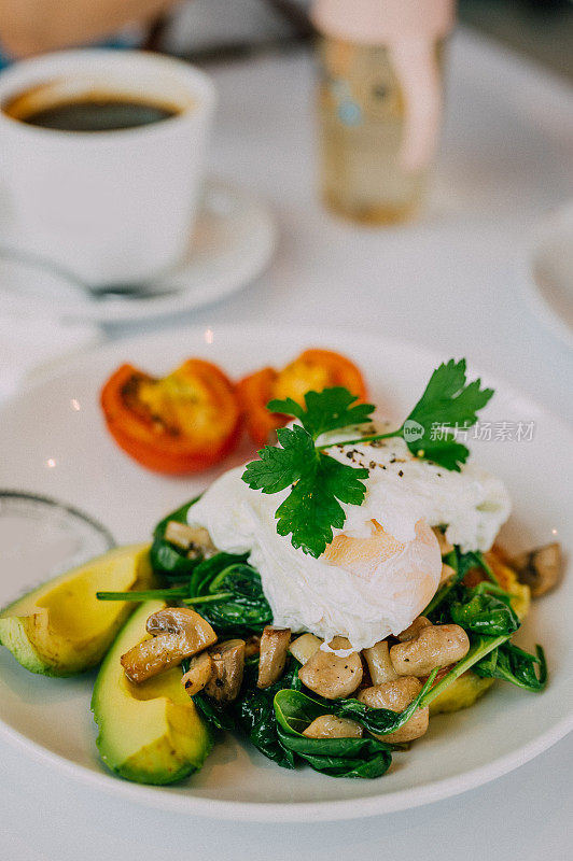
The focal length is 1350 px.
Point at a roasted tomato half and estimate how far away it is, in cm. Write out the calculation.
Pixel: (172, 415)
Edge pixels: (102, 408), (239, 423)
Span in pixels = sqrt((239 - 102)^2 + (423 - 408)^2) = 138 px
Actual span ≈ 6.1 cm
Depth = focal length * actual span / span in pixels = 1350 * 6.1 / 138 = 59.7 cm
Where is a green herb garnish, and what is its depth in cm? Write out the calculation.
Pixel: (344, 478)
Edge pixels: (253, 489), (492, 390)
Span in pixels = sqrt((492 - 253)^2 + (489 - 390)^2) = 259 px
Actual span ≈ 9.3 cm
Depth = focal length * actual span / span in pixels = 1350 * 9.3 / 259 = 48.5 cm
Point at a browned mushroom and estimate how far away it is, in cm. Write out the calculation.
Pixel: (167, 643)
Edge pixels: (125, 672), (203, 618)
Span in pixels = sqrt((203 - 125)^2 + (672 - 618)^2) = 95 px
Actual span ≈ 3.3 cm
Depth = focal length * actual span / span in pixels = 1350 * 3.3 / 95 = 46.9 cm
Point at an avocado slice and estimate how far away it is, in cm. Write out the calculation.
Pixel: (145, 717)
Edge pixels: (126, 622), (167, 781)
Span in pixels = sqrt((167 - 126)^2 + (781 - 622)^2) = 164 px
Actual span ≈ 5.5 cm
Depth = focal length * actual span / span in pixels = 1350 * 5.5 / 164 = 45.3 cm
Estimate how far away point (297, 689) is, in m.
0.48
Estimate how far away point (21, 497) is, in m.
0.56
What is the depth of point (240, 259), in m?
0.76
